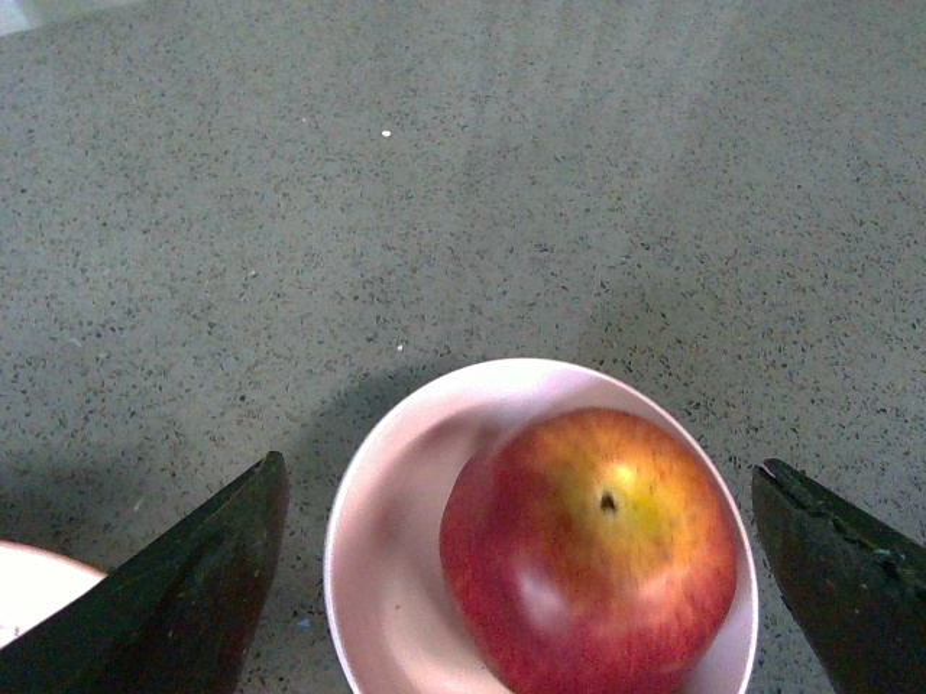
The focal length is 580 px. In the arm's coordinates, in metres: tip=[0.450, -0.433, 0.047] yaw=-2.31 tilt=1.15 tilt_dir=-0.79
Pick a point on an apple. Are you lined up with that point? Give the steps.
Apple: at (589, 555)
Spot straight below the gripper: (474, 551)
Offset right in the image ~ 0.023 m
Offset up in the image ~ -0.005 m
Image right, in the arm's axes = (cos(yaw), sin(yaw)) = (cos(-2.31), sin(-2.31)) = (-0.674, -0.739)
Image up, in the arm's axes = (-sin(yaw), cos(yaw)) = (0.739, -0.674)
Move = offset right * image right + offset up * image up = 0.023 * (-0.674, -0.739) + (-0.005) * (0.739, -0.674) = (-0.019, -0.014) m
New position = tip + move = (0.450, -0.433) + (-0.019, -0.014) = (0.431, -0.447) m
Distance to move = sqrt((-0.019)**2 + (-0.014)**2) = 0.024 m
Lined up (within 0.02 m)? 0.024 >= 0.02, so no
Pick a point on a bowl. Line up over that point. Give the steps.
Bowl: at (400, 636)
Spot straight below the gripper: (474, 551)
Offset right in the image ~ -0.014 m
Offset up in the image ~ -0.011 m
Image right, in the arm's axes = (cos(yaw), sin(yaw)) = (cos(-2.31), sin(-2.31)) = (-0.674, -0.739)
Image up, in the arm's axes = (-sin(yaw), cos(yaw)) = (0.739, -0.674)
Move = offset right * image right + offset up * image up = -0.014 * (-0.674, -0.739) + (-0.011) * (0.739, -0.674) = (0.001, 0.018) m
New position = tip + move = (0.450, -0.433) + (0.001, 0.018) = (0.451, -0.415) m
Distance to move = sqrt(0.001**2 + 0.018**2) = 0.018 m
Lined up to begin with (within 0.02 m)? 0.018 < 0.02, so yes
